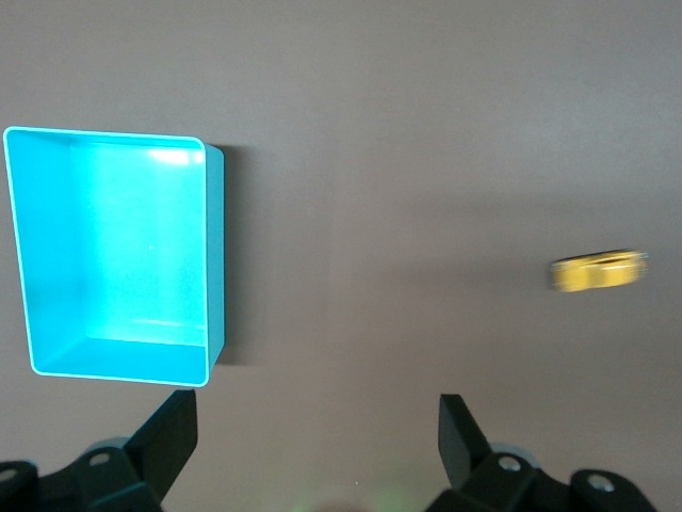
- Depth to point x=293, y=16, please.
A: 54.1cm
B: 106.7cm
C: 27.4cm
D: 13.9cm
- A: 54.1cm
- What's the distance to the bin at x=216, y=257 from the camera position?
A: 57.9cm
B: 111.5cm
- A: 57.9cm
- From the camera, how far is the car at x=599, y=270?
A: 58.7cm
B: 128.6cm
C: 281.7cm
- A: 58.7cm
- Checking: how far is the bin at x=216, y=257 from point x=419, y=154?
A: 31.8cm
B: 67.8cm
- A: 31.8cm
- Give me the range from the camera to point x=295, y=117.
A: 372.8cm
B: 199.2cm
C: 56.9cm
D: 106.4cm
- C: 56.9cm
